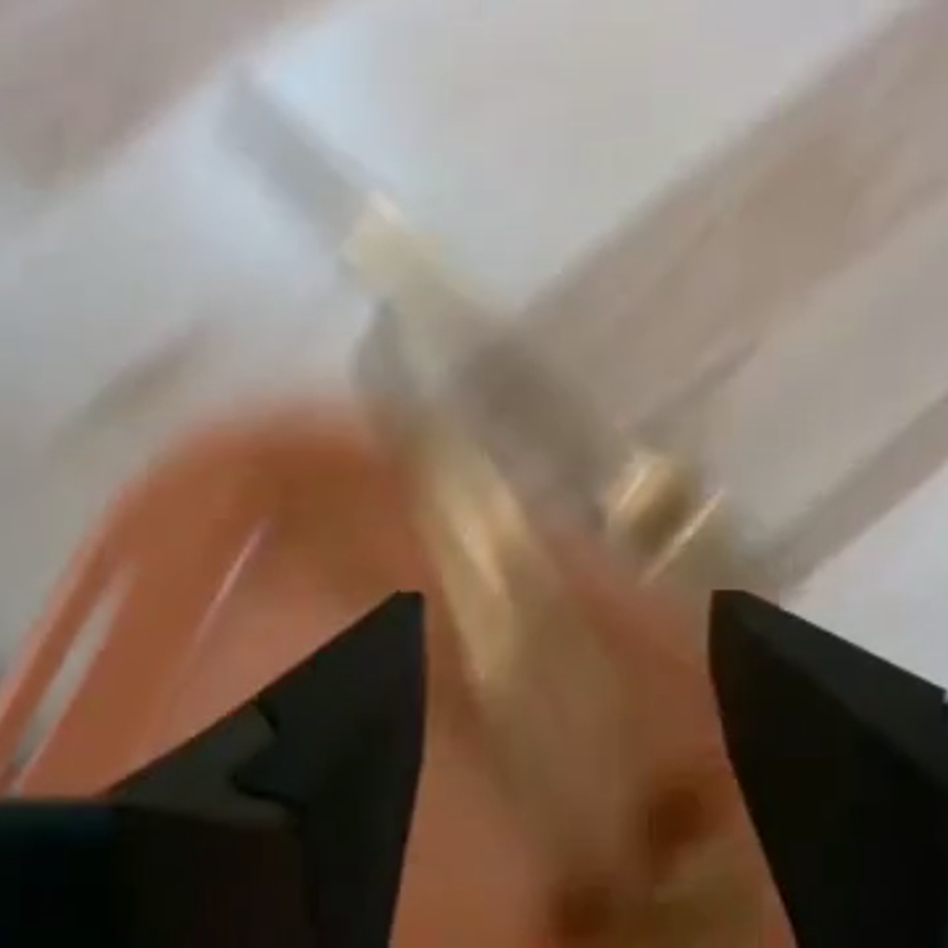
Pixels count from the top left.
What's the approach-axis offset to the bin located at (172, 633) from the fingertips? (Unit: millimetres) 93 mm.
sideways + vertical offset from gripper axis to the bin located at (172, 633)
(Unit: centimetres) Left: 9.2 cm, then down: 5.4 cm.
